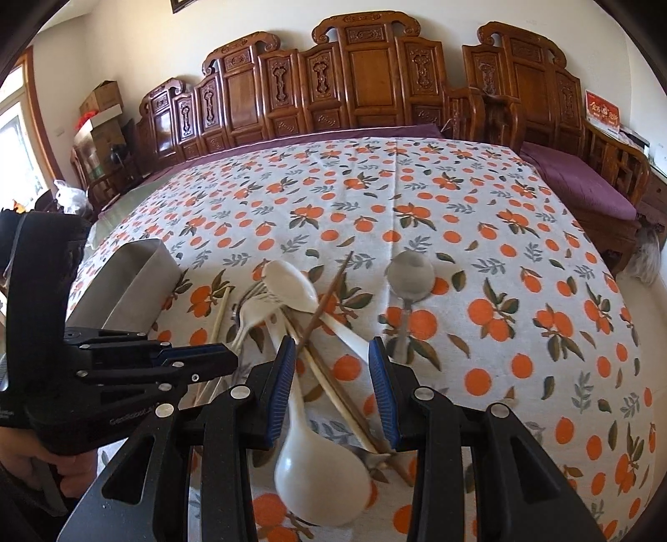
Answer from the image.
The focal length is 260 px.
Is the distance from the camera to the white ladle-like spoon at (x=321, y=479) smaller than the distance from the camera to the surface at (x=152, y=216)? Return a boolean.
True
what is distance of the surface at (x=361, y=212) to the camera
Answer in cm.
Approx. 31.6 cm.
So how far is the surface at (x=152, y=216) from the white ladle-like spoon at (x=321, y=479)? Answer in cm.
Approx. 60.6 cm.
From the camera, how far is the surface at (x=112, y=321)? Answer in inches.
Approx. 7.1 in.
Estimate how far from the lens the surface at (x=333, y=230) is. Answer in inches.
Approx. 11.7 in.
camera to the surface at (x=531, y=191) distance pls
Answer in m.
Approx. 0.310 m.
